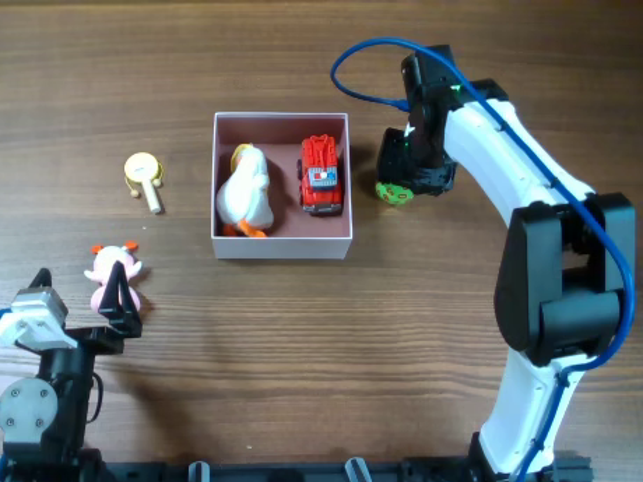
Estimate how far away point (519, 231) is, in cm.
50.1
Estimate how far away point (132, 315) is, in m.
0.729
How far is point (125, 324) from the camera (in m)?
0.697
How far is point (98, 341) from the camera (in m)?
0.686
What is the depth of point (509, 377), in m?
0.614
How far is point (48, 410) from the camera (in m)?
0.589
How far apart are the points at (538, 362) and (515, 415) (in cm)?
10.4
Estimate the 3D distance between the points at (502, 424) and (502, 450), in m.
0.030
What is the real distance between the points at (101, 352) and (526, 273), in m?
0.463
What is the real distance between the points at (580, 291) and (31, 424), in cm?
49.0
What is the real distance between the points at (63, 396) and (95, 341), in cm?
8.2
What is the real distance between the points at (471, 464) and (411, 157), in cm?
36.9
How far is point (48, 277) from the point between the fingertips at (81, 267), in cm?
4.9
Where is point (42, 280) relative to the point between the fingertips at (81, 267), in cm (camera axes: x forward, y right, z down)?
0.4, -4.8, 1.5
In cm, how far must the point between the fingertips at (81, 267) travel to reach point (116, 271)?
5.7
